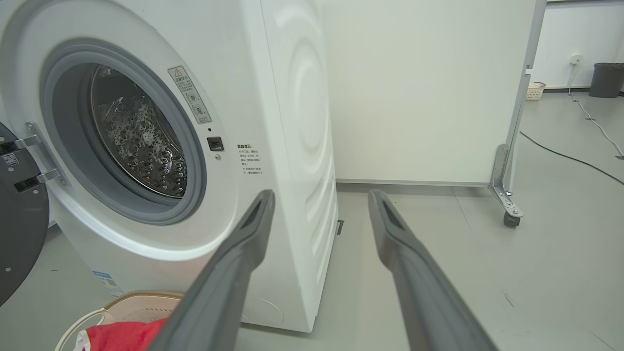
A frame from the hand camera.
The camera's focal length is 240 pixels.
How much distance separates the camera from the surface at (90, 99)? 46.1 cm.
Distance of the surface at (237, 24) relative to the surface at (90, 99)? 41.7 cm.
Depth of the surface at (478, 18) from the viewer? 64.9 cm.
